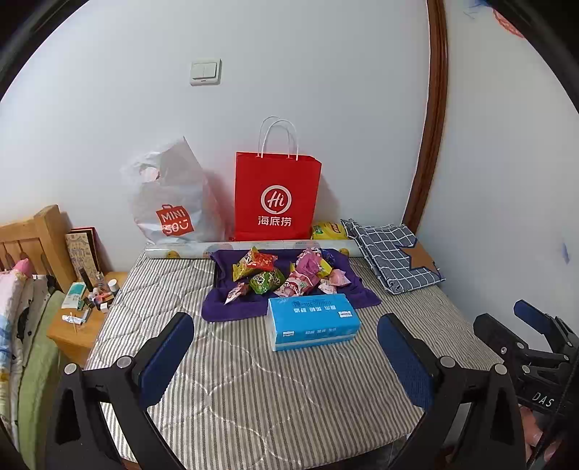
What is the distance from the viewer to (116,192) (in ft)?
1.897

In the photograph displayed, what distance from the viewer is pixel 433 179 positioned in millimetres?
693

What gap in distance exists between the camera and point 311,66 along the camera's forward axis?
1.609ft

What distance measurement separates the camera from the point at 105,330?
1.050 ft

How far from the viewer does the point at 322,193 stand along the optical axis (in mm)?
738

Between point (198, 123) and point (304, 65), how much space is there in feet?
1.178

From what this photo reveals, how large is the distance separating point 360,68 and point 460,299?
834mm

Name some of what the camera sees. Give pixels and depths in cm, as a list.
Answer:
- purple cloth (221,307): 39.7 cm
- blue tissue pack (313,321): 36.2 cm
- counter (253,391): 29.0 cm
- folded checked cloth (393,259): 63.5 cm
- red paper bag (277,197): 60.4 cm
- white plastic bag (170,203): 50.3 cm

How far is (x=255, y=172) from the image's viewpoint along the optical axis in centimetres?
55.6

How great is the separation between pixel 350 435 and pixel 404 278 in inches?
17.78

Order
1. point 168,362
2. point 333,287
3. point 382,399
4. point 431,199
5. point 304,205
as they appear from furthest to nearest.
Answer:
point 431,199 > point 304,205 > point 333,287 > point 382,399 > point 168,362

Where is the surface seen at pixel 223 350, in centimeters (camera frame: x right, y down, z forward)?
(-10.8, 17.3, 35.1)

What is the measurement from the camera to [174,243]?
563 mm

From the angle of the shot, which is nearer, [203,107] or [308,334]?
[308,334]

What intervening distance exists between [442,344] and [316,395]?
0.321 metres

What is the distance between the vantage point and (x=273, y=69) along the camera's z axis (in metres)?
0.484

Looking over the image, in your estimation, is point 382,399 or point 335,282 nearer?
point 382,399

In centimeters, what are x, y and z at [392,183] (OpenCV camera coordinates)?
(40.8, -26.1, 75.7)
